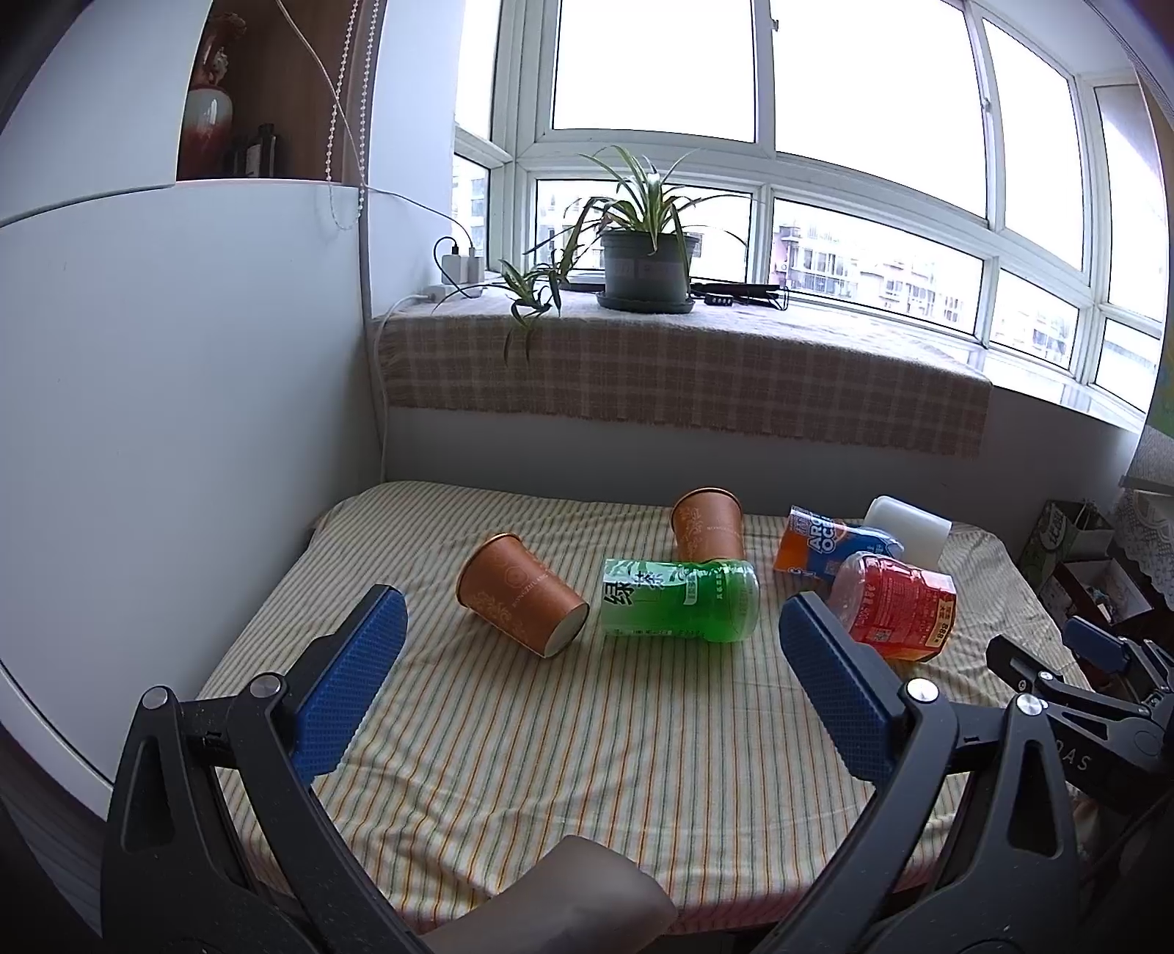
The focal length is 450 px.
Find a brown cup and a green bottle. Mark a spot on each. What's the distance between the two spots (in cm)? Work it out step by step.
Brown cup: at (503, 581), depth ≈ 31.3 cm
Green bottle: at (690, 601), depth ≈ 30.9 cm
Difference across the image ≈ 13.5 cm
Depth difference = 31.3 - 30.9 = 0.4 cm
Total distance = sqrt(difference across the image^2 + depth difference^2) = sqrt(13.5^2 + 0.4^2) = 13.5 cm
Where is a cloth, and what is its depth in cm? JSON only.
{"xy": [690, 756], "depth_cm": 24.2}
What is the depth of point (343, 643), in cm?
7.9
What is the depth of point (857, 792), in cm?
19.8
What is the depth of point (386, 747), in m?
0.233
